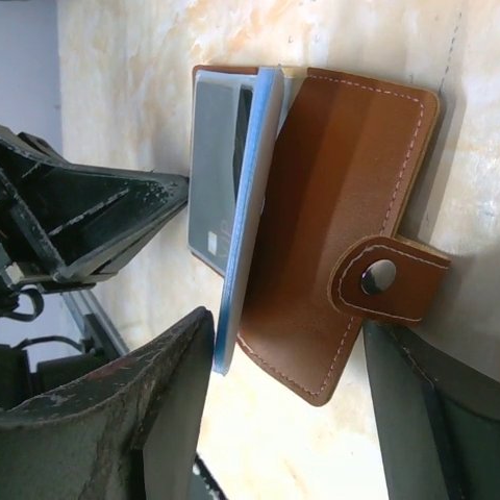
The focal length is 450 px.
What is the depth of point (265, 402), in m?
0.220
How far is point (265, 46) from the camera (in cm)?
19.4
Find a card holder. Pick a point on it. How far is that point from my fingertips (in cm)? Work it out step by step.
Where the fingertips would meet: at (291, 315), depth ≈ 14.9 cm
Card holder: at (359, 122), depth ≈ 13.6 cm
Forward = object depth − fingertip depth = 13.6 − 14.9 = -1.3 cm
Right of the fingertips ≈ 2.1 cm
Down from the fingertips ≈ -6.0 cm
Total distance = √(forward² + right² + down²) = √((-1.3)² + 2.1² + (-6.0)²) = 6.5 cm
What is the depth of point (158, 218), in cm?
25.0
